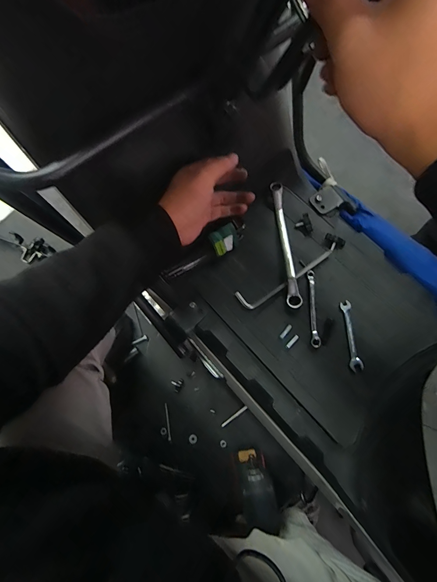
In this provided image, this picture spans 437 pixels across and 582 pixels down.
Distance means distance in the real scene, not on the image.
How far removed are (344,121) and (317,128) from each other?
84mm

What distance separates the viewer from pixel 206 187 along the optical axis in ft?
1.27

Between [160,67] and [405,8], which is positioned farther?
[160,67]

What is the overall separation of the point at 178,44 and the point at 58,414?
1.489 ft

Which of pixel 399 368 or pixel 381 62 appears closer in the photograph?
pixel 381 62

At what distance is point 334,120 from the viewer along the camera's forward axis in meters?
1.00

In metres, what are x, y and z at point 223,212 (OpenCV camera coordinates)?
(0.007, -0.120, 0.471)

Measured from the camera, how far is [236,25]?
11.62 inches

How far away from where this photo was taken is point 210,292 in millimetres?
569

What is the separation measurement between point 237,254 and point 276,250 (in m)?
0.08

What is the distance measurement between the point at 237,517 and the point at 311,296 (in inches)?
21.90

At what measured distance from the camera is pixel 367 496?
0.44 metres

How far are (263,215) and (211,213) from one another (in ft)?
0.59

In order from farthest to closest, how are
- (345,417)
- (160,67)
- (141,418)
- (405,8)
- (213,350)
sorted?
1. (141,418)
2. (213,350)
3. (345,417)
4. (160,67)
5. (405,8)

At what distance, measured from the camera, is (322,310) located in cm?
55.1

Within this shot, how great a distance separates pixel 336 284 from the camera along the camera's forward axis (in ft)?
1.85

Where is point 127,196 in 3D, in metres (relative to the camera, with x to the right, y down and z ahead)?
(-0.131, -0.136, 0.440)

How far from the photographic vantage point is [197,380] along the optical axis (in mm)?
871

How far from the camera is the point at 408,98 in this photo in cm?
15.8

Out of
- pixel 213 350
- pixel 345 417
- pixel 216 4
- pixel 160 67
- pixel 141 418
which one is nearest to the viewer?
pixel 216 4

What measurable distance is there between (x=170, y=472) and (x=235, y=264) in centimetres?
58.3

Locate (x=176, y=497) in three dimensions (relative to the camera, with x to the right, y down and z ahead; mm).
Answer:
(-106, 516, 769)
